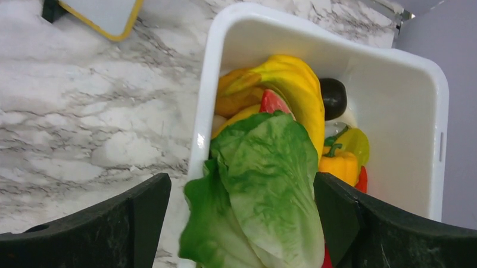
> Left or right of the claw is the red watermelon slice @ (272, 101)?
Right.
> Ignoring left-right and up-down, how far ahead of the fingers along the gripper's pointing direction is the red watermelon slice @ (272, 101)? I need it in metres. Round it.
0.15 m.
